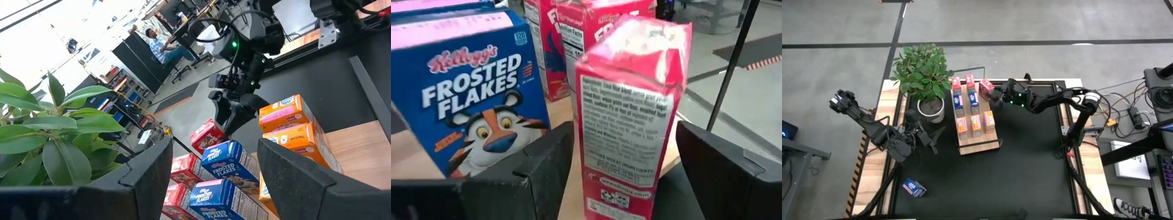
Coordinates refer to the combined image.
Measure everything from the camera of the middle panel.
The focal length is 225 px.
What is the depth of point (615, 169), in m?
0.10
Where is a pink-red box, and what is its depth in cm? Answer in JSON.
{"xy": [631, 110], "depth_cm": 8.3}
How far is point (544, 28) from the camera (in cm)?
21.2
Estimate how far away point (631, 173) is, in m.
0.10
